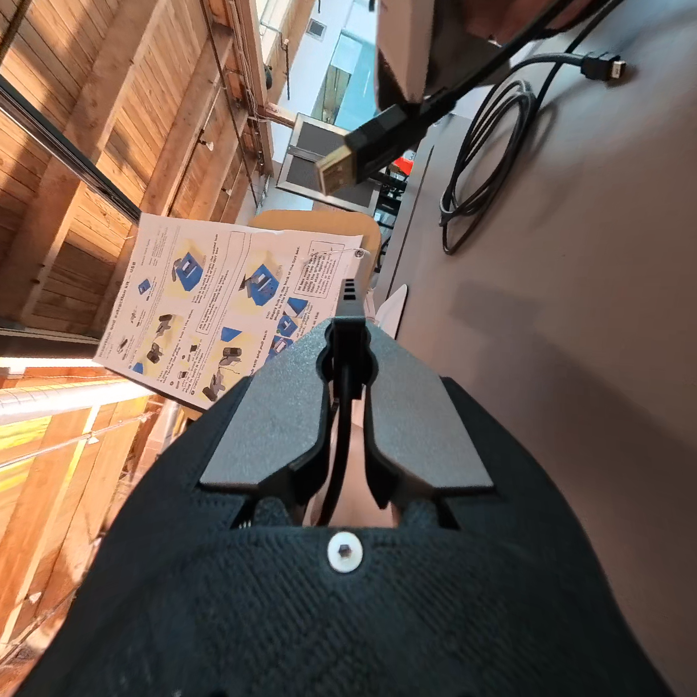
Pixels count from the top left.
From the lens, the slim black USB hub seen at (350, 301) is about 12 centimetres away.
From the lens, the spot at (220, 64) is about 382 centimetres away.
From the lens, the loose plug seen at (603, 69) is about 17 centimetres away.
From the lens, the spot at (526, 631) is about 4 centimetres away.
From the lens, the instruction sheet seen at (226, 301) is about 44 centimetres away.
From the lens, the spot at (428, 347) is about 30 centimetres away.
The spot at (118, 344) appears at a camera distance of 50 centimetres.
